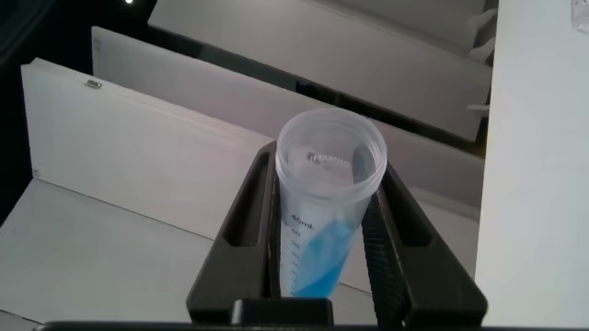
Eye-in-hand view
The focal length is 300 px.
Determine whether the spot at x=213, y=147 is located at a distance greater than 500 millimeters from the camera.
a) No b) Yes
b) Yes
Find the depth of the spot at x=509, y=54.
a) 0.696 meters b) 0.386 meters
b) 0.386 meters
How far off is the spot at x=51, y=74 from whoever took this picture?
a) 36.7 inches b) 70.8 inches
a) 36.7 inches
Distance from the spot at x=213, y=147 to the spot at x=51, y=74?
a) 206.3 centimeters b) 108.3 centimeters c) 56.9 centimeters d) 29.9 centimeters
c) 56.9 centimeters
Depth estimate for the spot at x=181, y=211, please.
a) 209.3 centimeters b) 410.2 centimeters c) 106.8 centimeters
c) 106.8 centimeters
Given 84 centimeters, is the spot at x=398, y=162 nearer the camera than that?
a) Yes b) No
b) No
